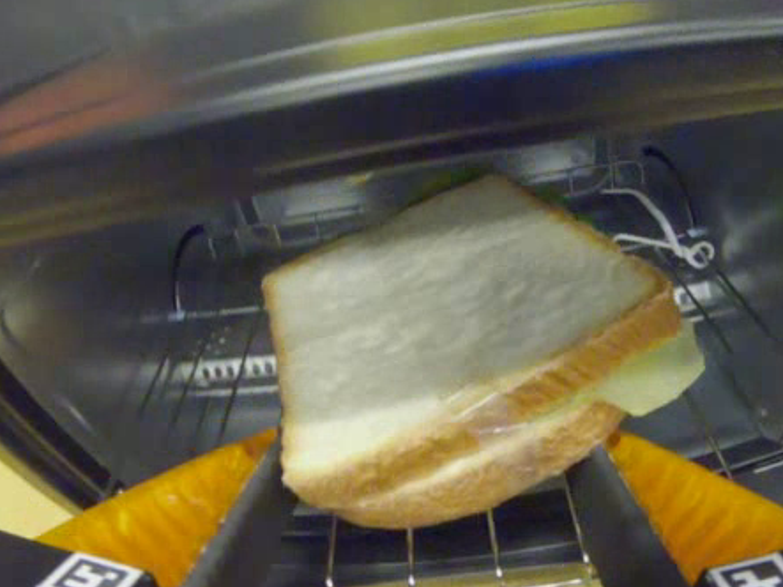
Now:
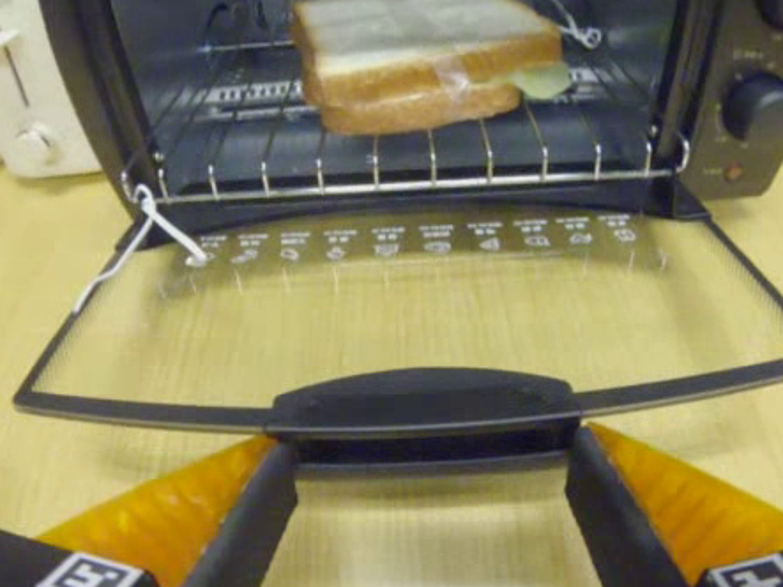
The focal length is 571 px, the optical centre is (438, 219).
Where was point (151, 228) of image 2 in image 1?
hidden
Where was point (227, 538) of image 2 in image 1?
on the gripper
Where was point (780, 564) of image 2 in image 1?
on the gripper
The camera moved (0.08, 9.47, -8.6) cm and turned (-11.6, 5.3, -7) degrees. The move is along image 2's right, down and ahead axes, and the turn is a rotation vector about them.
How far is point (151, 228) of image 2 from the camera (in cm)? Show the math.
In image 1: hidden, so can't triangulate
Depth ≈ 26.2 cm
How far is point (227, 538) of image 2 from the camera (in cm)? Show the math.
In image 1: it moves with the camera, so can't triangulate
Depth ≈ 8.8 cm
